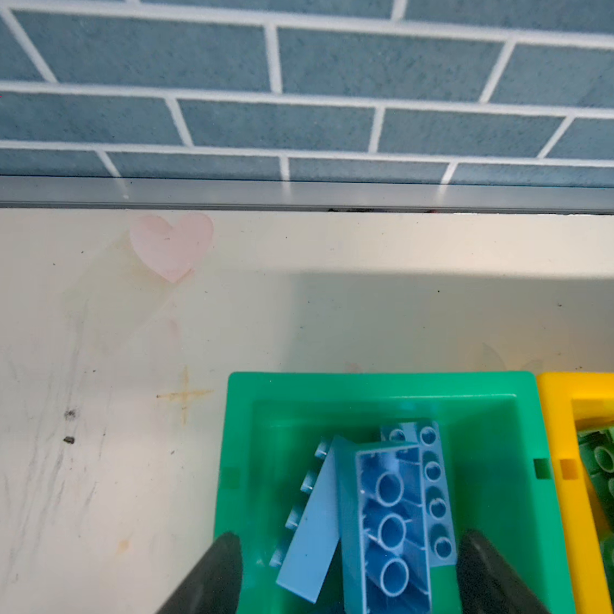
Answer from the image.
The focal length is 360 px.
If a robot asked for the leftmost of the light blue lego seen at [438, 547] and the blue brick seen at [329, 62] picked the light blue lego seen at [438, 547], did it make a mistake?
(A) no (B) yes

B

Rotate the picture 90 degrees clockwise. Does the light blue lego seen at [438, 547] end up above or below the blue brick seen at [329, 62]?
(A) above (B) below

B

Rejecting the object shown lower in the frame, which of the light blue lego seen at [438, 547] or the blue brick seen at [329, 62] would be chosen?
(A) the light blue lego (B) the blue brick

B

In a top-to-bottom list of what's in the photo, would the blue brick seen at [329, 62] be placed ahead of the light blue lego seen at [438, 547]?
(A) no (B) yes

B

